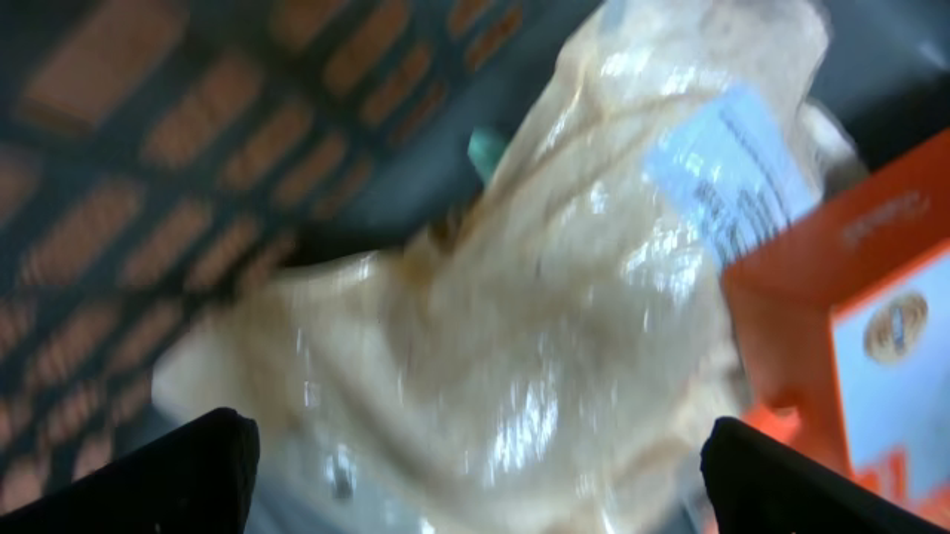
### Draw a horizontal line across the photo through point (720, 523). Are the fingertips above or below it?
above

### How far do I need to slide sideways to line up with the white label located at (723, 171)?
6.3 cm right

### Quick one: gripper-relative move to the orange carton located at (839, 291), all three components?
7.7 cm right, 2.4 cm up, 1.8 cm forward

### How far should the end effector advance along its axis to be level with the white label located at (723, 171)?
4.9 cm

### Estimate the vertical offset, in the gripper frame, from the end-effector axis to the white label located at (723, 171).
4.1 cm up

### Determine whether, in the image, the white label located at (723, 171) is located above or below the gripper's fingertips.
above

